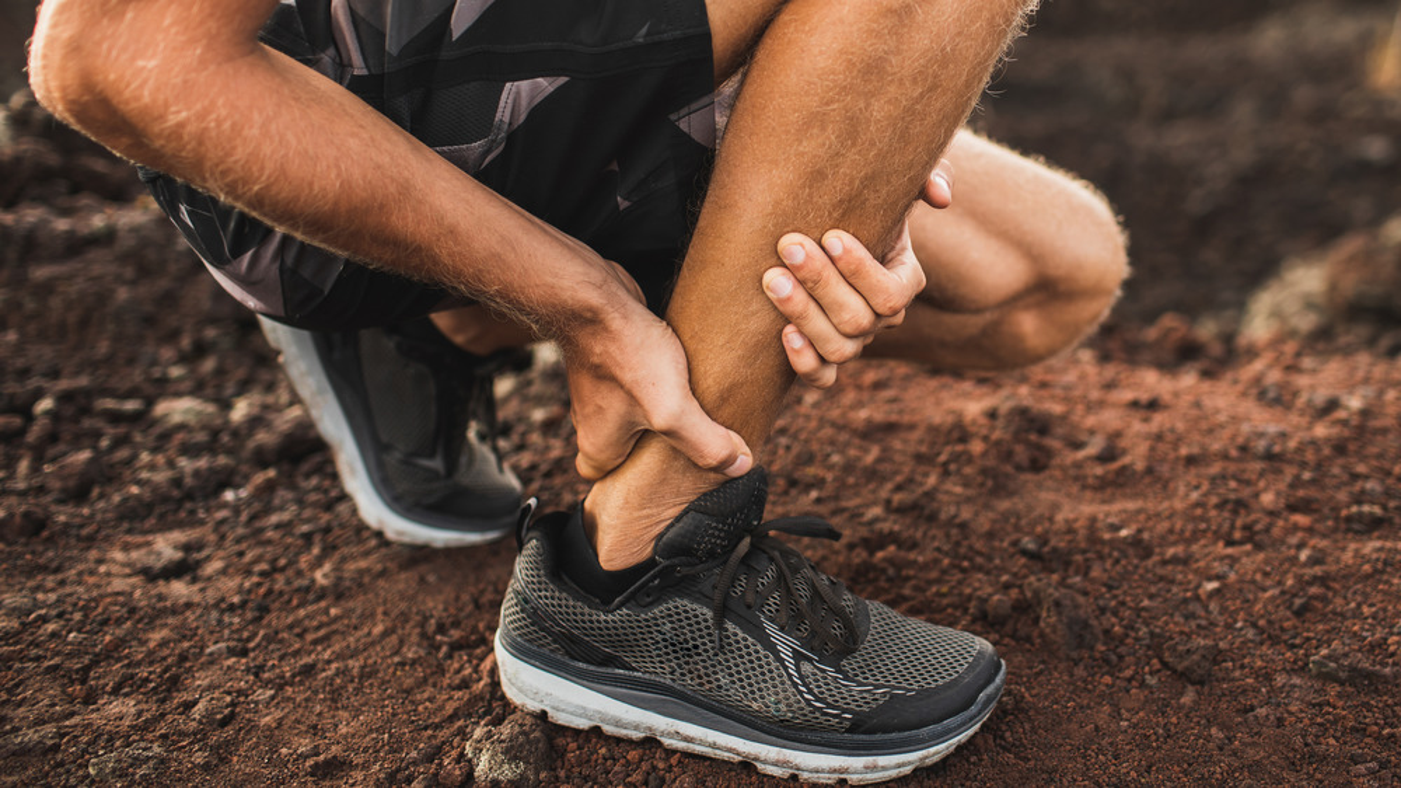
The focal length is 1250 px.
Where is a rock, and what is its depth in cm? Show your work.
Position in the image: (512, 752)
Edge pixels: (468, 757), (549, 745)
Size in pixels = √((549 − 468)² + (757 − 745)²) = 82 px
Real size ≈ 4.6 cm
Depth = focal length × real size / size in pixels = 1250 × 4.6 / 82 = 70.1 cm
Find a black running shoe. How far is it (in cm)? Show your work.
Position in the image: (736, 651)
Edge pixels: (509, 600), (992, 705)
Size in pixels = √((992 − 509)² + (705 − 600)²) = 494 px
Real size ≈ 27.5 cm
Depth = focal length × real size / size in pixels = 1250 × 27.5 / 494 = 69.6 cm
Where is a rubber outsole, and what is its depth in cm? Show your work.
Position in the image: (702, 738)
Edge pixels: (509, 696), (946, 755)
Size in pixels = √((946 − 509)² + (755 − 696)²) = 441 px
Real size ≈ 24.8 cm
Depth = focal length × real size / size in pixels = 1250 × 24.8 / 441 = 70.3 cm
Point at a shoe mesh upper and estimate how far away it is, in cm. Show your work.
Position in the image: (741, 652)
Edge pixels: (502, 610), (964, 669)
Size in pixels = √((964 − 502)² + (669 − 610)²) = 466 px
Real size ≈ 25.9 cm
Depth = focal length × real size / size in pixels = 1250 × 25.9 / 466 = 69.5 cm
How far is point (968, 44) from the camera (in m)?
0.619
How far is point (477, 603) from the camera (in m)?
0.814
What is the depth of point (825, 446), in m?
0.984
